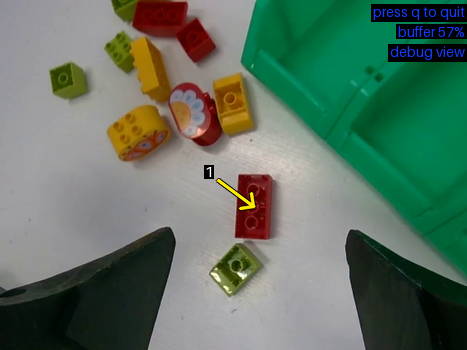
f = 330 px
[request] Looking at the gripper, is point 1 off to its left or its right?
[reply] left
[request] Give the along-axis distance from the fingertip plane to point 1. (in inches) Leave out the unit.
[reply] 4.8
